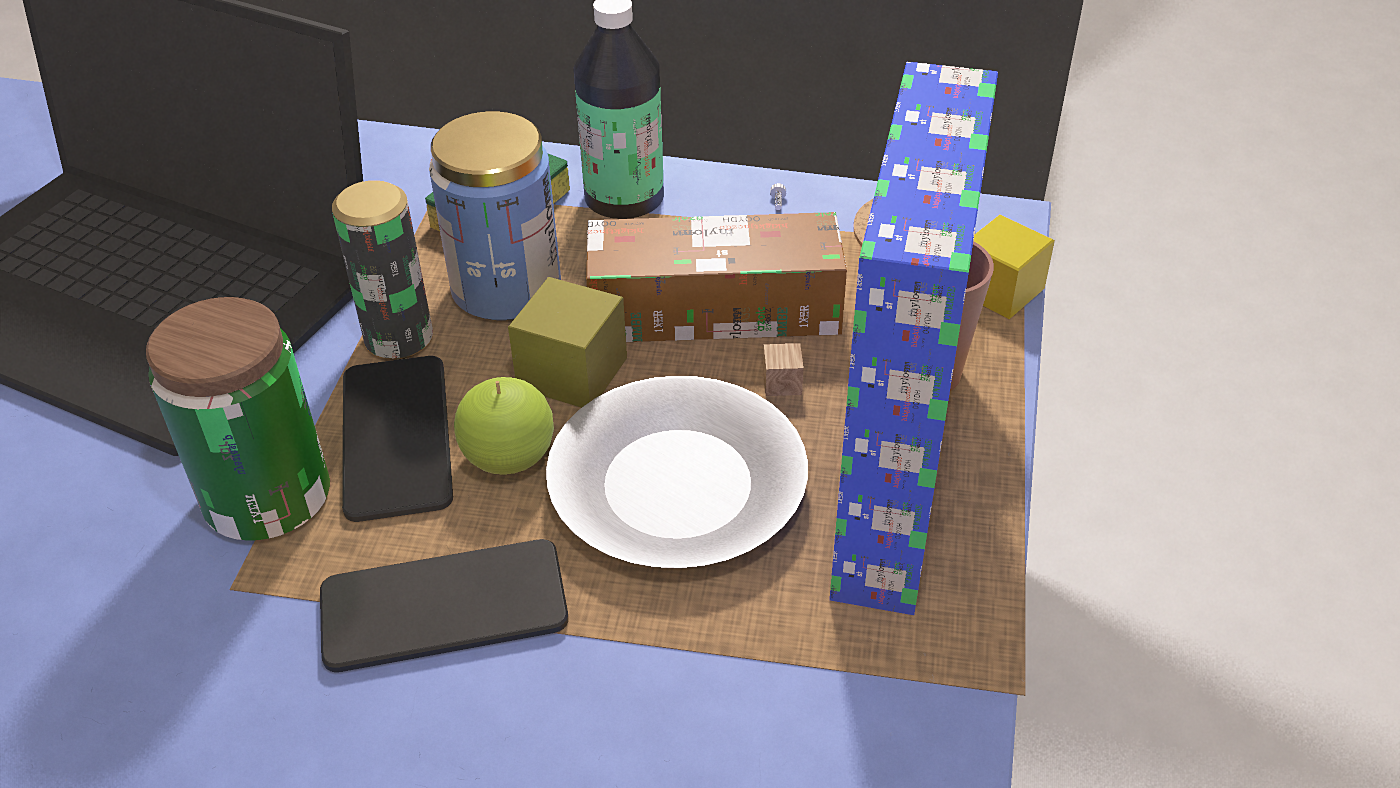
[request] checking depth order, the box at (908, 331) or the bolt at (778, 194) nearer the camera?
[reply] box
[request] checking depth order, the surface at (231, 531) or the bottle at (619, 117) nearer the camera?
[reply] surface at (231, 531)
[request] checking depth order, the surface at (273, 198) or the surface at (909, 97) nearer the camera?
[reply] surface at (909, 97)
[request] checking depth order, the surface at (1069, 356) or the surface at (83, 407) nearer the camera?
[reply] surface at (83, 407)
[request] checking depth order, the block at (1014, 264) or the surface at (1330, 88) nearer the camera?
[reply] block at (1014, 264)
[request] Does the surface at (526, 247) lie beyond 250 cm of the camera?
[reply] no
